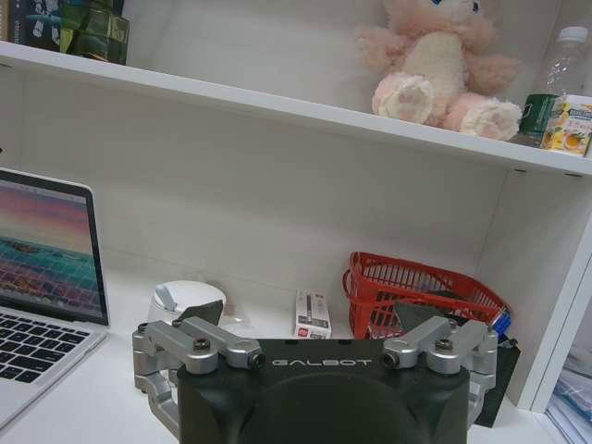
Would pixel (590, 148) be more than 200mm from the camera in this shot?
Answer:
Yes
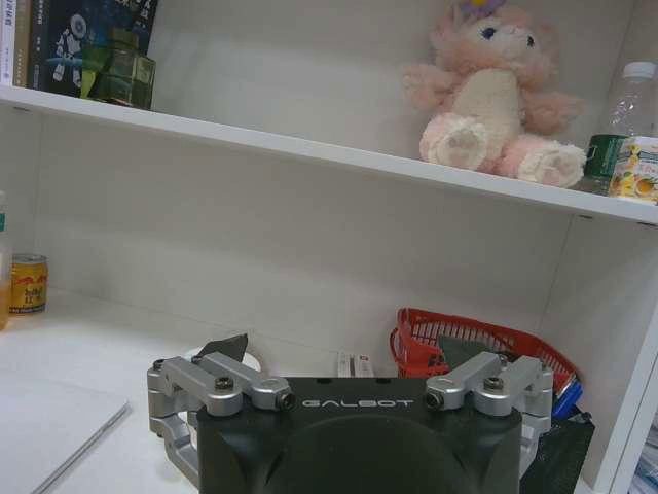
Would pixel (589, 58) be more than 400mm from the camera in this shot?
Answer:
Yes
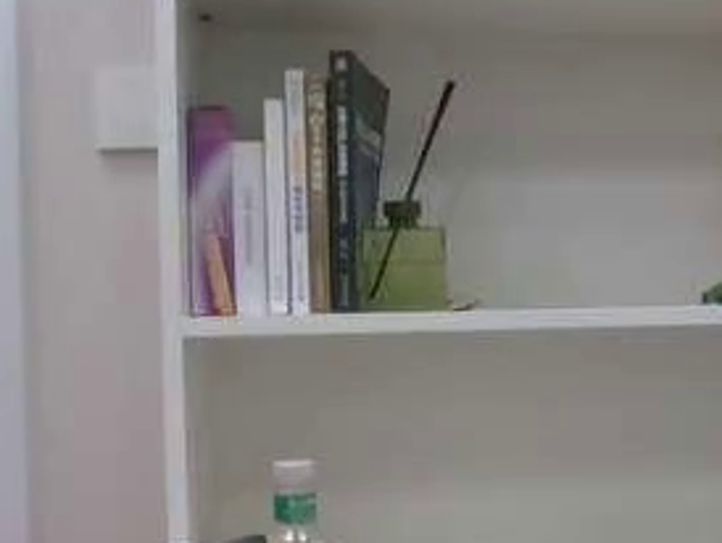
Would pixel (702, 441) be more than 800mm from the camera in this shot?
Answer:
Yes
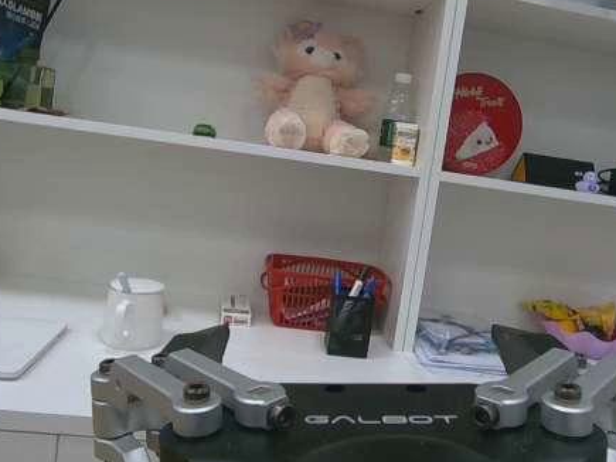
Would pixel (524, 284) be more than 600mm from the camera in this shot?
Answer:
Yes
